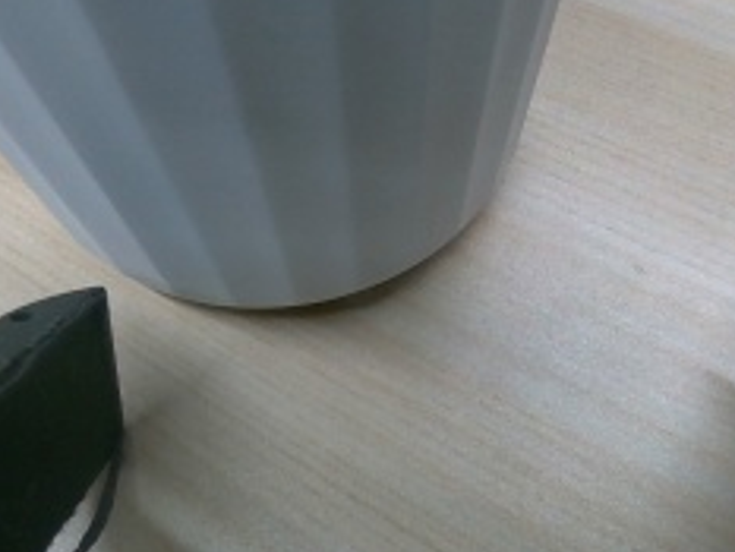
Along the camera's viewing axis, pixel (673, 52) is 13 cm out.
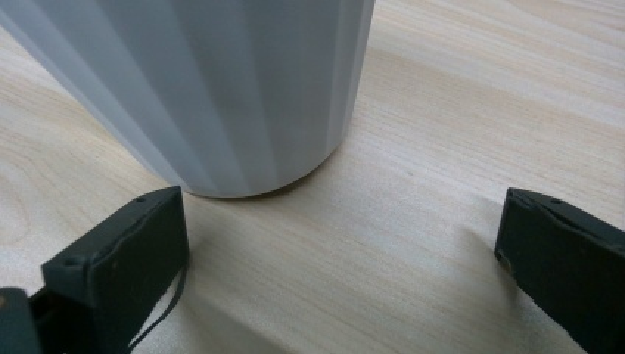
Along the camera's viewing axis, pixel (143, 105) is 6 cm out.
